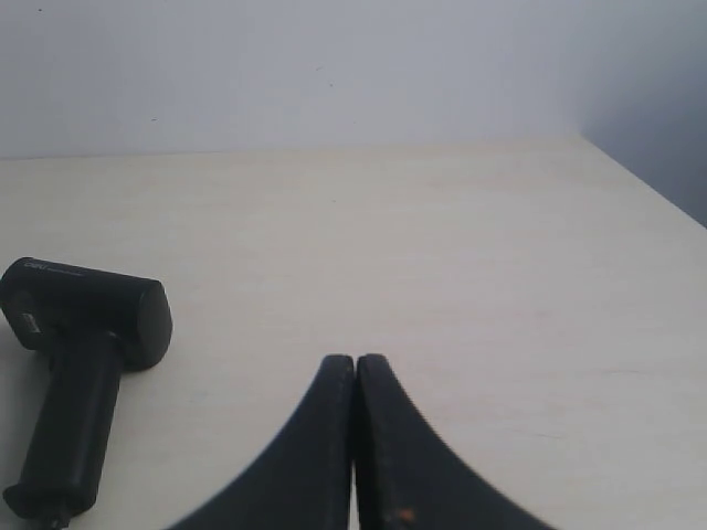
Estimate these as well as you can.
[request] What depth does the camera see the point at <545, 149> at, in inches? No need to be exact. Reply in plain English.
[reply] Looking through the camera, the point at <545, 149> is about 28 inches away.
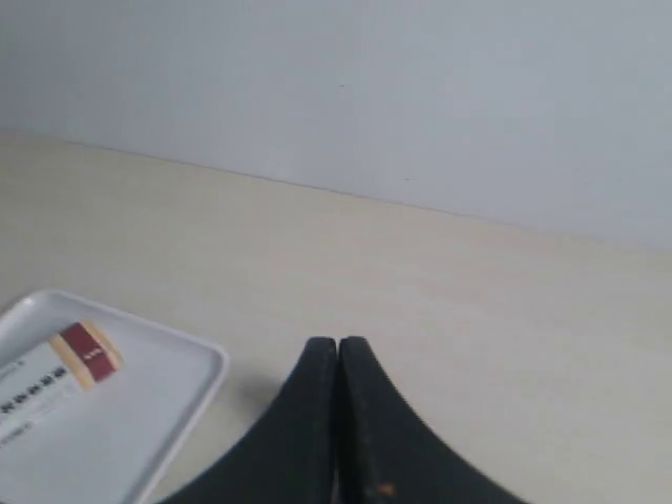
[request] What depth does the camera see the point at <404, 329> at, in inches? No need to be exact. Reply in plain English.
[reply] Looking through the camera, the point at <404, 329> is about 22 inches away.
